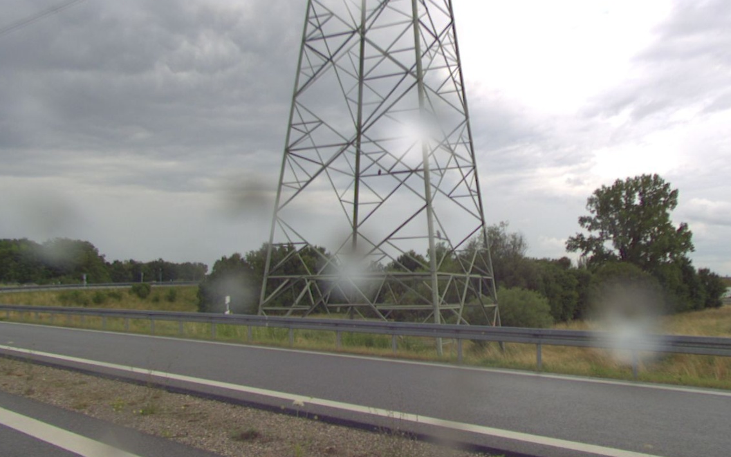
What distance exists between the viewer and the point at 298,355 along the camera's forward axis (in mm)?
15221

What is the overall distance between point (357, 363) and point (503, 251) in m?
48.7

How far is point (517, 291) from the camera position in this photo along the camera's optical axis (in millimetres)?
54246

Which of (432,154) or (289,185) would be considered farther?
(289,185)

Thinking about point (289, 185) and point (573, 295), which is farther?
point (573, 295)

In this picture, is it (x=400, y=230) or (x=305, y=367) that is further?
(x=400, y=230)

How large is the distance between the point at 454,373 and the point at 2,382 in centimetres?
759

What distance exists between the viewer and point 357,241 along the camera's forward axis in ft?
135

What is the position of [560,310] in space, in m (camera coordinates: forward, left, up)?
(73.04, -22.74, -9.25)

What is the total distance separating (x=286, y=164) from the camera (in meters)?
33.8

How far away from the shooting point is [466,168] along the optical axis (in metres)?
37.6

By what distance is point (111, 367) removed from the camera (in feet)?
40.1

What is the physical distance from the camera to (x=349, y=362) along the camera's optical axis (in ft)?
45.0

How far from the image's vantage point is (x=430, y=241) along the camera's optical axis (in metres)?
29.1

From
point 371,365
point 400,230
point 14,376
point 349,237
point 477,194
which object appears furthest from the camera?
point 349,237

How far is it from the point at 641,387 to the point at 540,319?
42.3 meters

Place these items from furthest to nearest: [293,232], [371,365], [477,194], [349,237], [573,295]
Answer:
[573,295] → [349,237] → [477,194] → [293,232] → [371,365]

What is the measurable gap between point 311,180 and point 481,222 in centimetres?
1010

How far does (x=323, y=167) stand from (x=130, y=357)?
79.3ft

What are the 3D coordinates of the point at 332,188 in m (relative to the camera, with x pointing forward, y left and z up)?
(38.40, 1.93, 2.29)

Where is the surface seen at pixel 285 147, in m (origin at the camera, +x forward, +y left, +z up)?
(33.98, 4.11, 4.09)

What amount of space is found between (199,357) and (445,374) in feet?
20.2

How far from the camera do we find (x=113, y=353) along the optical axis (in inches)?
593
